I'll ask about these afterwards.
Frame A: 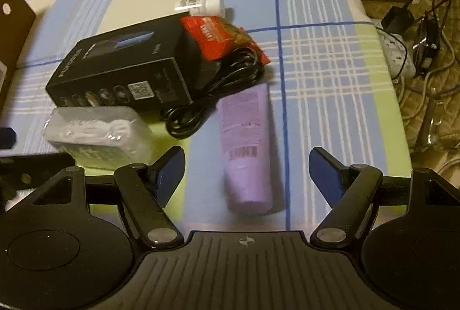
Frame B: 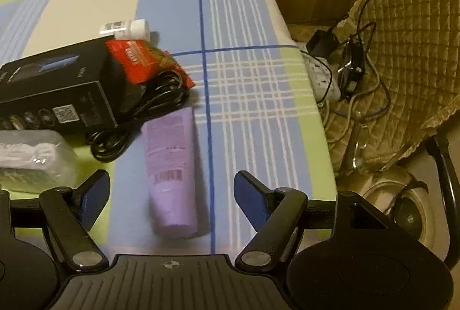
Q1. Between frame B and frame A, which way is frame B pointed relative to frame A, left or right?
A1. right

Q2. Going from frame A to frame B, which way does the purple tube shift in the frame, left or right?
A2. left

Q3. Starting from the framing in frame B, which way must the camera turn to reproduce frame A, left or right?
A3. left

